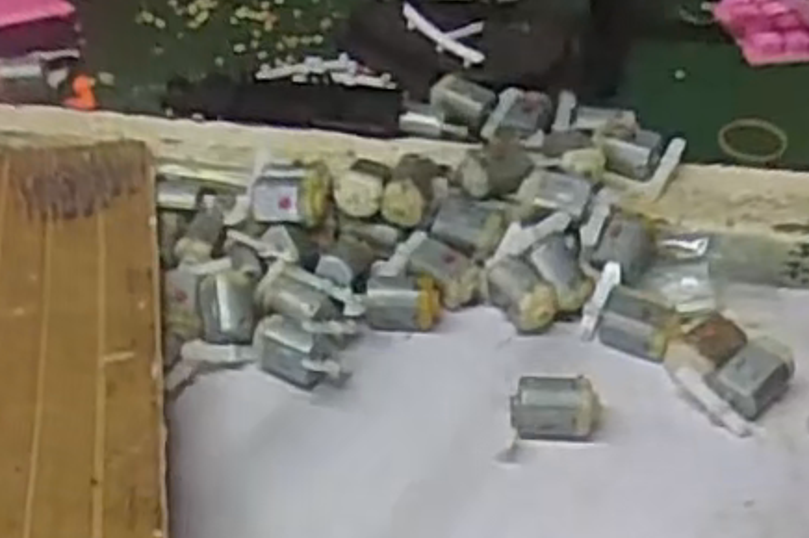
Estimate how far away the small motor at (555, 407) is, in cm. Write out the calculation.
Edge pixels: (509, 407), (600, 407)
True size ≈ 3.2 cm
Apparent size = 600 - 509 = 91 px
Focal length ≈ 1150 px
Distance = focal length · true size / apparent size = 1150 · 3.2 / 91 = 40.4 cm
